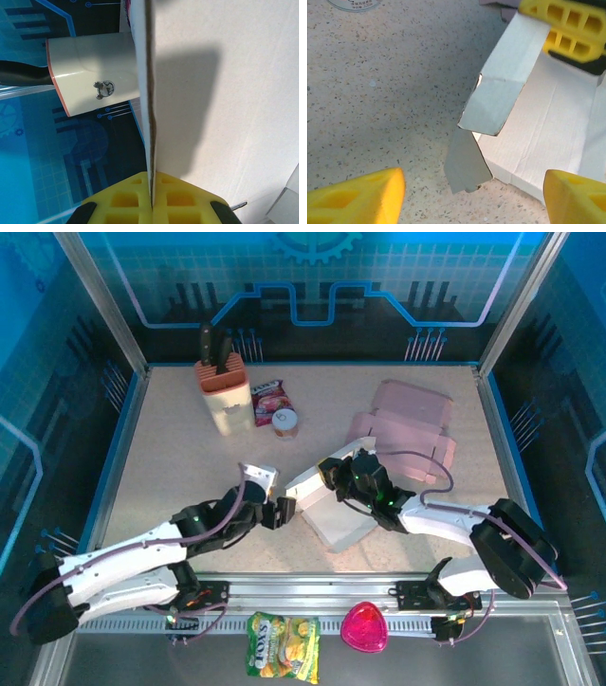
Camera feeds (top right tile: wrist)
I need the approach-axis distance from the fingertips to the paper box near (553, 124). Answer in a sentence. The gripper's remaining advance to be level with the paper box near (553, 124) is 17 centimeters.
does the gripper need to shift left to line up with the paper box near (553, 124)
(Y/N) N
